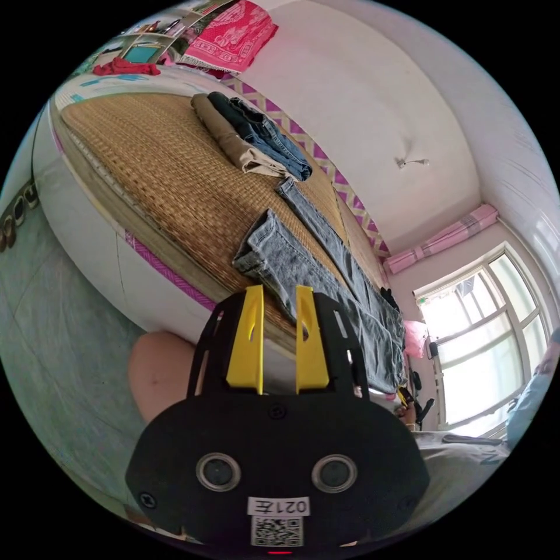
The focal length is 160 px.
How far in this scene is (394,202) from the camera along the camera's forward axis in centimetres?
193.5

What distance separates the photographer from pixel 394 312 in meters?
0.98

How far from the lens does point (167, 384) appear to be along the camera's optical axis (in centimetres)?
28.2

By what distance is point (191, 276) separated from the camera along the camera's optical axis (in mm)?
197

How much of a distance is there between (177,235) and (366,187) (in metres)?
2.54

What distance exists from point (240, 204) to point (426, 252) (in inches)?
113.91

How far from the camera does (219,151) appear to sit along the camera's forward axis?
1.059 feet

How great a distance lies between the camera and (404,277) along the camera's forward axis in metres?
2.19

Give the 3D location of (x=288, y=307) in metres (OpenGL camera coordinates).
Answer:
(0.011, -0.036, -0.256)

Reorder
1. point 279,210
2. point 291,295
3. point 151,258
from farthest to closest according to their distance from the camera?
point 279,210, point 291,295, point 151,258

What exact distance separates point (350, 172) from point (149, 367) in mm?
2615

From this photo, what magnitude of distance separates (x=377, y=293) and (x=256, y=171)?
928 millimetres

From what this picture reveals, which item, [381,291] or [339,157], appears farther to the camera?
[339,157]

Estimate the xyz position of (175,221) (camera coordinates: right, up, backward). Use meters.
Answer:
(-0.138, 0.081, -0.179)

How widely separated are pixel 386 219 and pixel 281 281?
2685mm

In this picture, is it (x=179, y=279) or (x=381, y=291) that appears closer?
(x=179, y=279)

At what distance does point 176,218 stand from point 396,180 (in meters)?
2.71

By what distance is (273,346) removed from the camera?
267 mm

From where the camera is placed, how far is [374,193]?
1.94 meters

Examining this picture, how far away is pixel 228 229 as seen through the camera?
0.817ft

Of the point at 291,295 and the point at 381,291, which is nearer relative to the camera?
the point at 291,295

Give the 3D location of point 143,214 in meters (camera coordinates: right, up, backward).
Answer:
(-0.177, 0.089, -0.154)

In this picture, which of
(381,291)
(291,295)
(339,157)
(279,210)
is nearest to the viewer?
(291,295)
